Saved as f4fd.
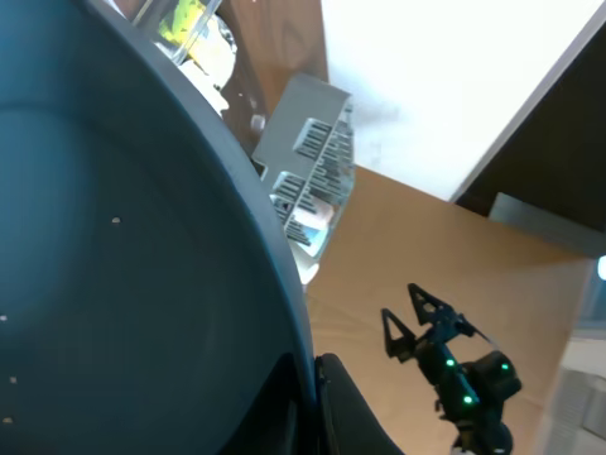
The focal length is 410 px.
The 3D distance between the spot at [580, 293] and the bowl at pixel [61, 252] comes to 130.7 cm.
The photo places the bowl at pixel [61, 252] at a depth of 12.6 cm.
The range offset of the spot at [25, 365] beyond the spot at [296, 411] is 6.8 cm.
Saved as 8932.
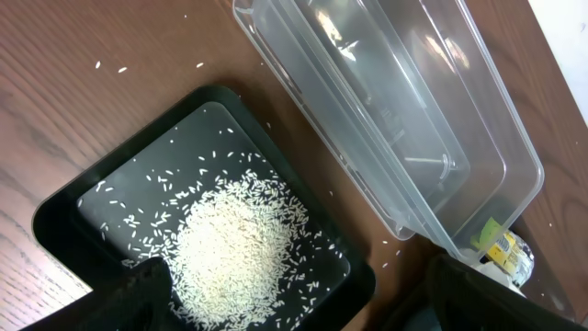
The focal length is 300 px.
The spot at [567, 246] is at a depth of 47.3 cm.
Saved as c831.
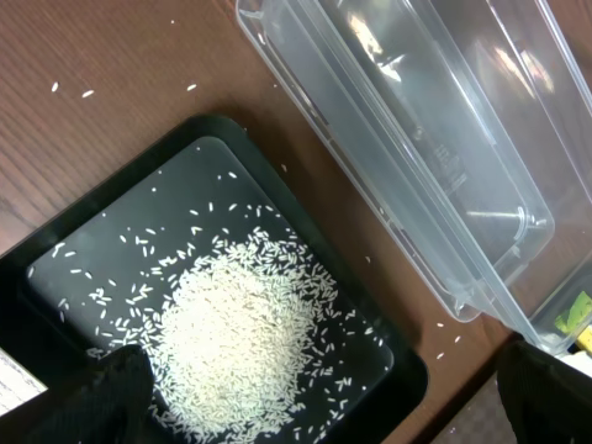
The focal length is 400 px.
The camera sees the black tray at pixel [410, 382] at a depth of 32.5 cm.
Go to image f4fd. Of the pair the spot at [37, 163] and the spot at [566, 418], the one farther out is the spot at [566, 418].
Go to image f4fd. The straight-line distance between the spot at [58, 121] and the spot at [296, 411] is 9.5 cm.
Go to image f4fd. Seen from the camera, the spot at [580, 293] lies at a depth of 111.5 cm.
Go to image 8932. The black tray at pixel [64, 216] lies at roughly 25.2 cm from the camera.
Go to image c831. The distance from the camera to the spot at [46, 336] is 27.0 cm.
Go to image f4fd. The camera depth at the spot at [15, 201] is 12.1 cm.
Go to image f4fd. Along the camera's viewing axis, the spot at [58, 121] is 10.8 cm out.
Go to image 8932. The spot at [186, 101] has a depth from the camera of 27.1 cm.
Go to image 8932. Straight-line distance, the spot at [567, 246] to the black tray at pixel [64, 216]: 67.5 cm.
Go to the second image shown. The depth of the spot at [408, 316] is 34.5 cm.
